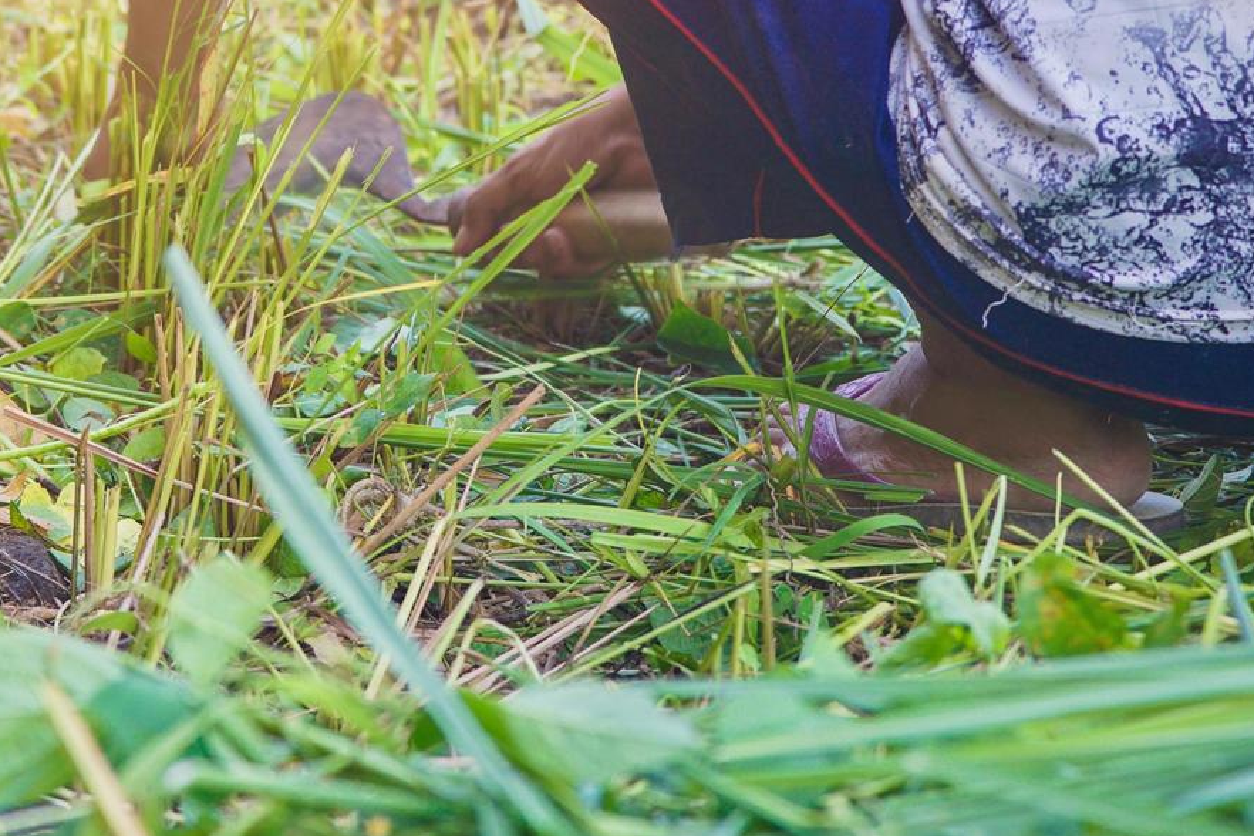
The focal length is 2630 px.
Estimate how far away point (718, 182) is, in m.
1.594
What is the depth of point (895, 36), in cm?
143.7
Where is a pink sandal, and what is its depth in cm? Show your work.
Location: (956, 512)
Opposite edges: (798, 449), (1177, 529)
Size in the image = √((1177 - 798)² + (529 - 449)²) = 387 px
True size ≈ 22.8 cm
Depth = focal length × true size / size in the image = 2630 × 22.8 / 387 = 154.9 cm
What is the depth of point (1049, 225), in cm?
139.2
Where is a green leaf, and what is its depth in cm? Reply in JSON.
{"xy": [16, 721], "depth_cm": 110.3}
